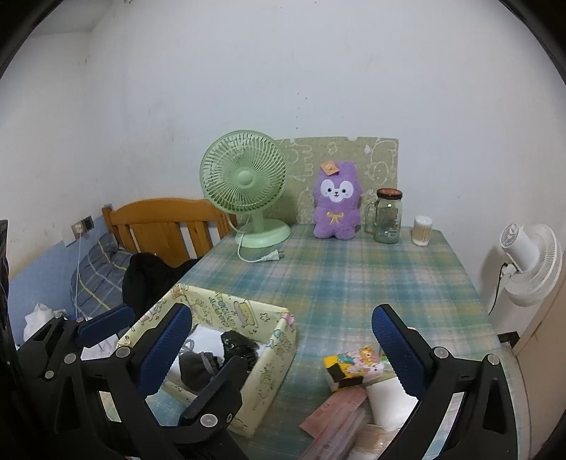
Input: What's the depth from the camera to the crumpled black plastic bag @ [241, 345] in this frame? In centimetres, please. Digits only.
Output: 26.8
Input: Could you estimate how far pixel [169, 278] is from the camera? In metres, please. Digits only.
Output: 0.871
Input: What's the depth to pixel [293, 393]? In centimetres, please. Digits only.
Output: 24.2
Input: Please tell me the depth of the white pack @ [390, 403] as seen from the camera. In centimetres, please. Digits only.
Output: 18.4
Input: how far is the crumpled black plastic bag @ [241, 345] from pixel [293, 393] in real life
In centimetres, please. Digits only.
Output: 9.8
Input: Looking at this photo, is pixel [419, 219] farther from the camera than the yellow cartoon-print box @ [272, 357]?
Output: yep
